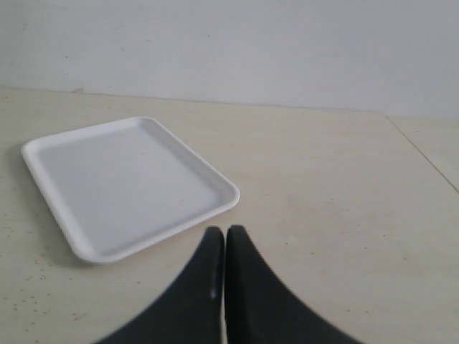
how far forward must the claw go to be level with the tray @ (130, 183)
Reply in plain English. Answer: 30.8 centimetres more.
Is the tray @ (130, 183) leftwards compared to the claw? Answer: Yep.
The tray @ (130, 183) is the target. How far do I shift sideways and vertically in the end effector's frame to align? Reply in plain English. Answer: It's 12.0 centimetres to the left and 11.6 centimetres down in the gripper's frame.
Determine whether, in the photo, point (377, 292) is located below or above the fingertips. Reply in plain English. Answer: Point (377, 292) appears below the fingertips in the photo.
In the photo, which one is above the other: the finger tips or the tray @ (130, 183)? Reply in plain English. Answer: The tray @ (130, 183) appears above the finger tips in the photo.
